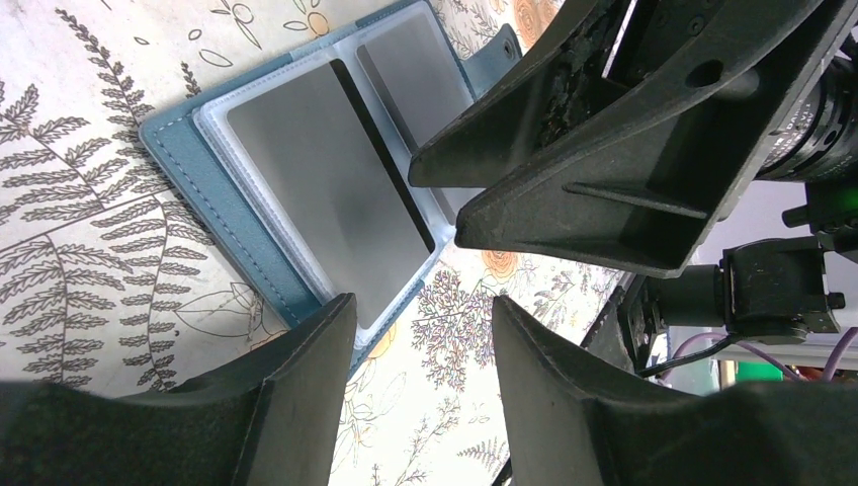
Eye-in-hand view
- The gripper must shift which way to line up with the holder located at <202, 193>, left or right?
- left
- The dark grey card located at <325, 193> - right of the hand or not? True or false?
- false
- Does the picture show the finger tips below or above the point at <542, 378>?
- above
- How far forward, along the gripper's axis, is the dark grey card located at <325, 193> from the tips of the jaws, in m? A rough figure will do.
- 0.03 metres
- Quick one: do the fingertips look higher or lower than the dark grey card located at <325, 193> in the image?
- lower
